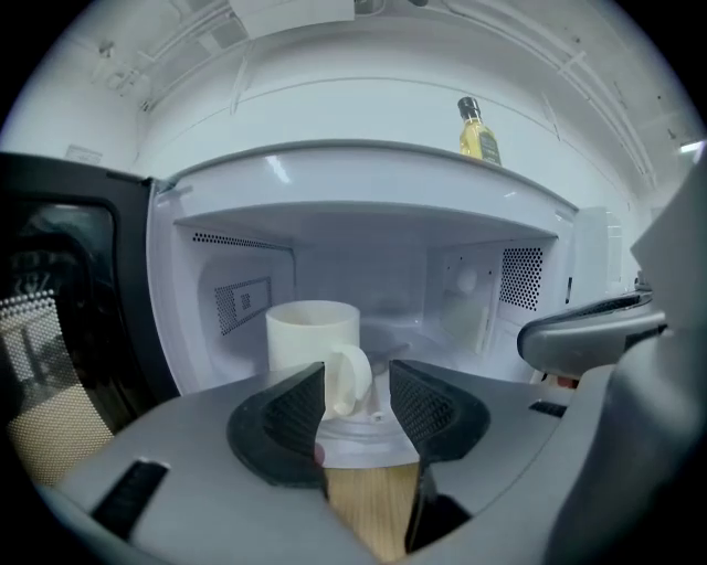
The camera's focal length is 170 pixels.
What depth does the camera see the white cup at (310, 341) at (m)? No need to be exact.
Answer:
Its depth is about 0.10 m.
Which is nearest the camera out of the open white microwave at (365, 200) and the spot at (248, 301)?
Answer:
The open white microwave at (365, 200) is nearer.
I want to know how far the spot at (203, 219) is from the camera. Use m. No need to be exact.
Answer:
It's 0.08 m away.
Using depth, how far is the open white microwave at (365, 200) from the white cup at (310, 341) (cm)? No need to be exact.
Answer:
That's roughly 9 cm.
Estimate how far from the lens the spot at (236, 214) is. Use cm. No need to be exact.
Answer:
The spot at (236, 214) sits about 8 cm away.
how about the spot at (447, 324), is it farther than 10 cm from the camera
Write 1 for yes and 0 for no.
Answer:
1
